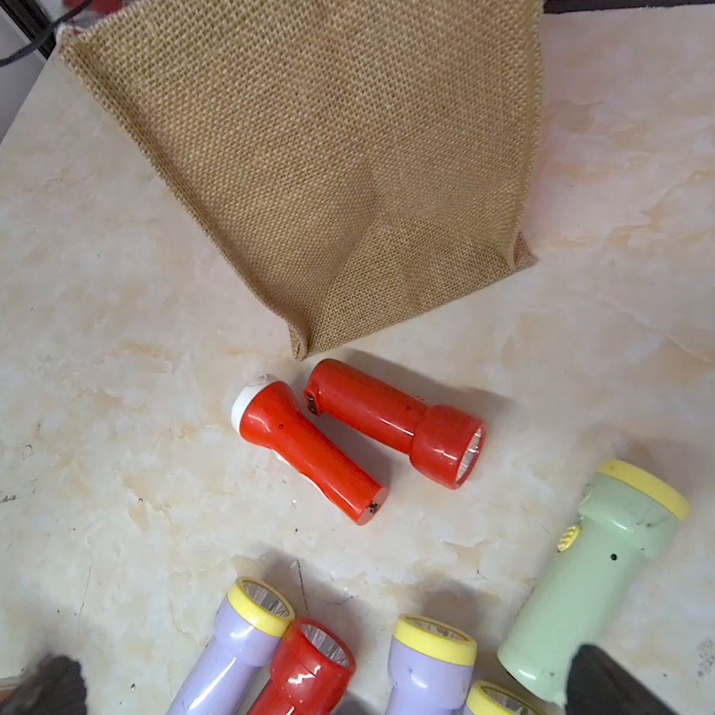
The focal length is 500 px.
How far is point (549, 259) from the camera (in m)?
0.36
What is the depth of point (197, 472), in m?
0.40
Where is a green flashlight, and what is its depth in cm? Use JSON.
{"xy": [635, 510], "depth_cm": 25.5}
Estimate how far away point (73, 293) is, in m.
0.51
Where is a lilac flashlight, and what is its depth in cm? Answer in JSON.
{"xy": [251, 617], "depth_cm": 30.0}
